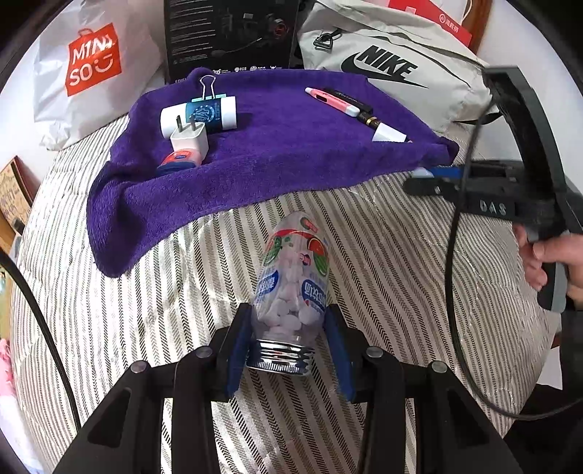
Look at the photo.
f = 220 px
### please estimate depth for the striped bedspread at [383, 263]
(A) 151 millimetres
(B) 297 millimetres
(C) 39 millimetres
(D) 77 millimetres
(A)

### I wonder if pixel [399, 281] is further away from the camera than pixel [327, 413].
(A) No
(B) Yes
(B)

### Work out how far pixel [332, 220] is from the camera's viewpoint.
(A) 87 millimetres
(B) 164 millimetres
(B)

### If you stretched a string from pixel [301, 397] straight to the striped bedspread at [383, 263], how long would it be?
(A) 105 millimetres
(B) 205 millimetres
(A)

